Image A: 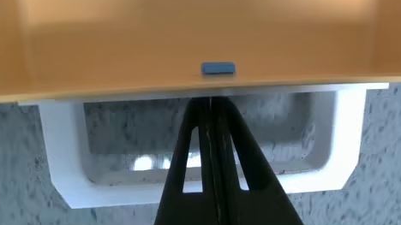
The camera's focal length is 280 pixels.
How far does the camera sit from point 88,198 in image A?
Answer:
Approximately 0.134 m.
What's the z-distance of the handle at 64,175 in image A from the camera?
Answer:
Approximately 0.131 m.
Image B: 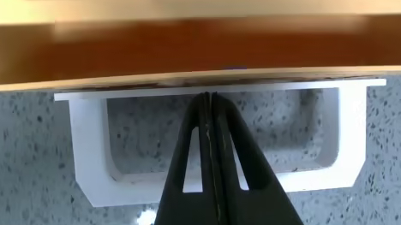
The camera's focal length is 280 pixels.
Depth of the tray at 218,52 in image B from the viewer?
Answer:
Approximately 0.134 m.
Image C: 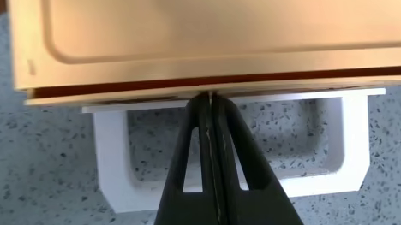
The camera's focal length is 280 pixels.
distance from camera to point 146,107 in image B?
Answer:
Approximately 0.171 m.
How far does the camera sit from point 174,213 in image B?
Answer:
Approximately 0.070 m.
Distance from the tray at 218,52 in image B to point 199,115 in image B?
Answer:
Approximately 0.042 m.
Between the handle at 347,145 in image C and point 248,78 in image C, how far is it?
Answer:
Approximately 0.080 m.
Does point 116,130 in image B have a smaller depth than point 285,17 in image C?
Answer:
No.
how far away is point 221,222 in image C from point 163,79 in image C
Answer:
Approximately 0.057 m.
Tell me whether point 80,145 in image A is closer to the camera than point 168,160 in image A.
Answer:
Yes.
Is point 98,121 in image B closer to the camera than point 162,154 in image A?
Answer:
Yes.
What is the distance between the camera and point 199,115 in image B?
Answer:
Approximately 0.107 m.
